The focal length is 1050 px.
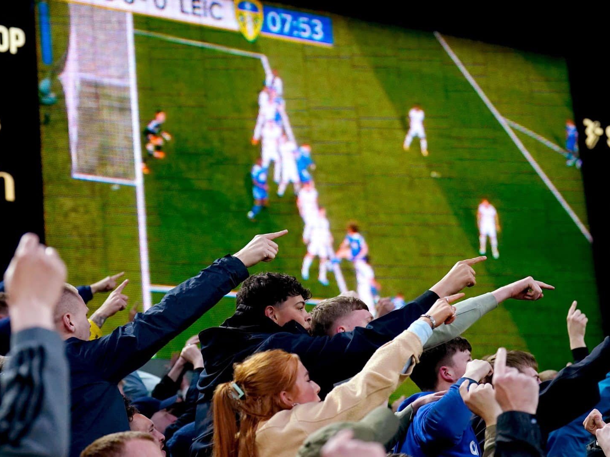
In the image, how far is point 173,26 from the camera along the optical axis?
28.5 feet

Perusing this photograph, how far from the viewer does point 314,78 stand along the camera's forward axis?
9203mm

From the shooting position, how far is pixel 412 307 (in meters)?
3.61

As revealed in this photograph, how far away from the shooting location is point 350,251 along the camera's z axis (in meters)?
8.83

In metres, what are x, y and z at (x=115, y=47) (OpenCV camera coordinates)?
(-1.50, -1.44, 8.31)

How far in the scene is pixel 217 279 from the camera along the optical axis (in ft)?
11.2

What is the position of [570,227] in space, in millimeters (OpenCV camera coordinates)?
(2549, -14, 10081)

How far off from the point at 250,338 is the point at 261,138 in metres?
5.20

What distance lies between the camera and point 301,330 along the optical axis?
12.7 feet

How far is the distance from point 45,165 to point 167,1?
6.11ft

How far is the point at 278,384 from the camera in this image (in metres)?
2.94

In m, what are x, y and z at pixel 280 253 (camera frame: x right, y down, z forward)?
(-0.20, 0.20, 8.59)

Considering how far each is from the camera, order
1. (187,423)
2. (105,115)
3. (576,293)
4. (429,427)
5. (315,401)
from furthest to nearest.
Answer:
(576,293)
(105,115)
(187,423)
(429,427)
(315,401)

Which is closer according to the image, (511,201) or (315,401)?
(315,401)

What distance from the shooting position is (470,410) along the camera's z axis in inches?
115

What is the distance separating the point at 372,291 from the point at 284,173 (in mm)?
1234

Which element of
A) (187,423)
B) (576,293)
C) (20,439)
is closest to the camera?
(20,439)

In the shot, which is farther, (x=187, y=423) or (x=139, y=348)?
(x=187, y=423)

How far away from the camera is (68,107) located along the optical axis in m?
7.94

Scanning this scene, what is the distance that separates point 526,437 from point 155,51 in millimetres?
6648

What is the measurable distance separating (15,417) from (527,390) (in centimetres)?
121

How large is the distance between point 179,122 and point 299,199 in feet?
3.88

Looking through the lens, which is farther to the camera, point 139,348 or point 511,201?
point 511,201
